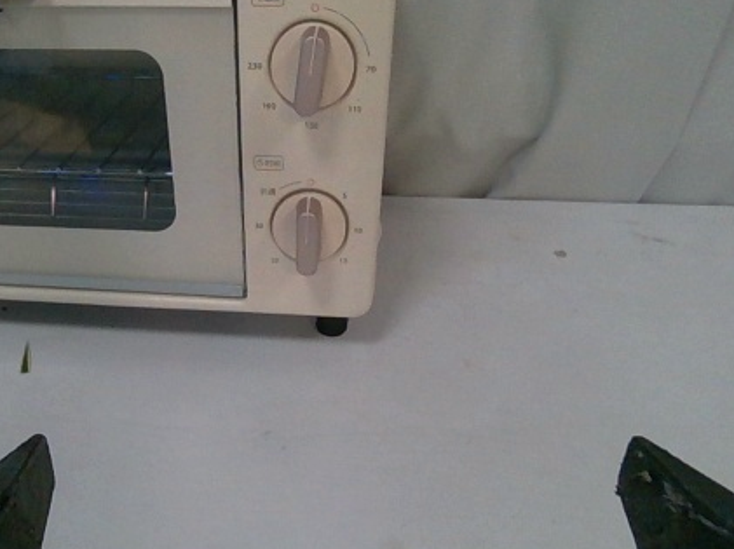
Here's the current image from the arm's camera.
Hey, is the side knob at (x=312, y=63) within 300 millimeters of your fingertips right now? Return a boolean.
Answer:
true
